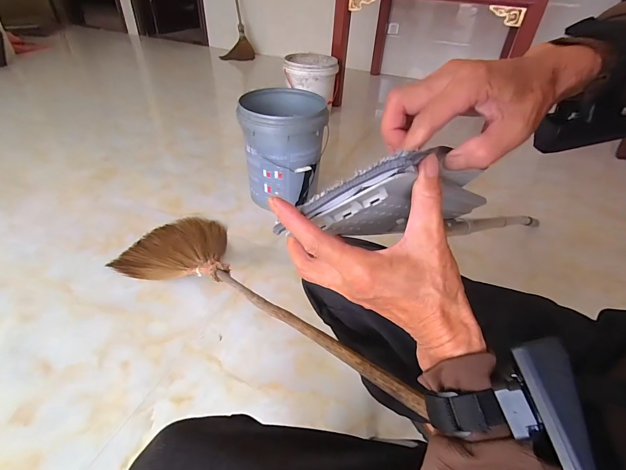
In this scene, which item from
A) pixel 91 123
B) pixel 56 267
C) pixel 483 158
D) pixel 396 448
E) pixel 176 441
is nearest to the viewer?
pixel 483 158

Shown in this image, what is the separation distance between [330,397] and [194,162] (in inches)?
50.58

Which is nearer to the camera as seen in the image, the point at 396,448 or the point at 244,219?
the point at 396,448

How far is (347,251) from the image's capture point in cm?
23.4

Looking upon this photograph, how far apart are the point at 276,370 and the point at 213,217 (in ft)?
2.165

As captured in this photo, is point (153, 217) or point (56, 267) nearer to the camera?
point (56, 267)

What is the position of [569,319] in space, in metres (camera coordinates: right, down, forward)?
(0.308, 0.101, 0.404)

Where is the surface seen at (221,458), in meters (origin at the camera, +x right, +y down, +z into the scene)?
(-0.070, 0.170, 0.255)

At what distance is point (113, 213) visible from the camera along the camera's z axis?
1.203 meters

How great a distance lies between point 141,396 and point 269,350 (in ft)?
0.978

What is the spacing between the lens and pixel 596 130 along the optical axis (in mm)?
293

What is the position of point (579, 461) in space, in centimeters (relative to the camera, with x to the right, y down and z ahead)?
(14.6, 12.4, 18.4)

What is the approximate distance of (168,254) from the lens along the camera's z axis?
106.3 centimetres

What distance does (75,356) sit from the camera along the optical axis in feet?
2.661

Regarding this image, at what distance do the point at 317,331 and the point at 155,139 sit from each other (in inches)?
62.08

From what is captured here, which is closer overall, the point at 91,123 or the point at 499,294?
the point at 499,294

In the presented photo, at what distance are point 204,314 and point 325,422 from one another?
418 millimetres

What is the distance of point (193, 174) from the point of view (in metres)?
1.451

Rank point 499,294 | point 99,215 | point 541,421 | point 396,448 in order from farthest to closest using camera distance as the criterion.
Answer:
1. point 99,215
2. point 499,294
3. point 396,448
4. point 541,421

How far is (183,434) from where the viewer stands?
279 mm

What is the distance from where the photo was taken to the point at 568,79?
252 millimetres

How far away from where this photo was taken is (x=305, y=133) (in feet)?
3.662

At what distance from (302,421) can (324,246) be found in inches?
25.12
